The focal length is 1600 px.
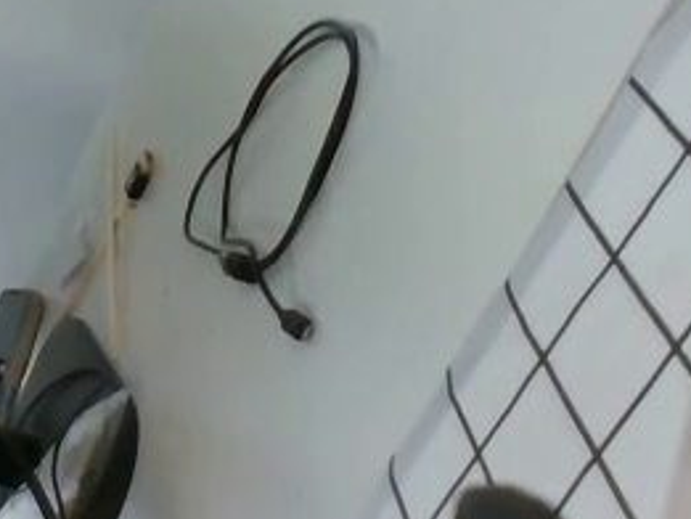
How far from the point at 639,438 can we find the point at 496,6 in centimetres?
22.4

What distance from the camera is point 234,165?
829 mm

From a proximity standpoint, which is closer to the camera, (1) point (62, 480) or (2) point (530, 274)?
(2) point (530, 274)

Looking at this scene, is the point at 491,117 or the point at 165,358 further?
the point at 165,358

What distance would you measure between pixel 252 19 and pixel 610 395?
0.46m

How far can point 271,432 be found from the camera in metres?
0.68

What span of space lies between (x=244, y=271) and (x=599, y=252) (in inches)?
11.00

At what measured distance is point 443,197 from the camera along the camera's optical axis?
0.60 metres

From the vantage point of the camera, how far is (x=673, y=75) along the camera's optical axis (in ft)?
1.63

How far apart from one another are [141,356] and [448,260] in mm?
317

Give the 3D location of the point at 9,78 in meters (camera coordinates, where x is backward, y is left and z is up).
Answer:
(-1.416, 0.301, 0.163)

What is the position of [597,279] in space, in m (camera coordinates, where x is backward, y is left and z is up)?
(-0.494, -0.075, -0.006)

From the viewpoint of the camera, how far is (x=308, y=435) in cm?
64.2

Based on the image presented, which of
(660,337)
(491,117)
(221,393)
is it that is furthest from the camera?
(221,393)

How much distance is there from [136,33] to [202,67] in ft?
1.61

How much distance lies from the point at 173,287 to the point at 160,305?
0.02m

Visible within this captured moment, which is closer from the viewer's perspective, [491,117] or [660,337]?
[660,337]

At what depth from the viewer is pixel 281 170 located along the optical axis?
765mm

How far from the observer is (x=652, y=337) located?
0.46 m

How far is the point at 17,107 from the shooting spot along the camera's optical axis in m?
1.44

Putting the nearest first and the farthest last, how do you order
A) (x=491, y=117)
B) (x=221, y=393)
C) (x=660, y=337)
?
1. (x=660, y=337)
2. (x=491, y=117)
3. (x=221, y=393)

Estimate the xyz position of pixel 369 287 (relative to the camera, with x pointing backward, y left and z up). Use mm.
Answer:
(-637, -9, -11)

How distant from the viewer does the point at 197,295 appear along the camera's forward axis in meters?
0.81
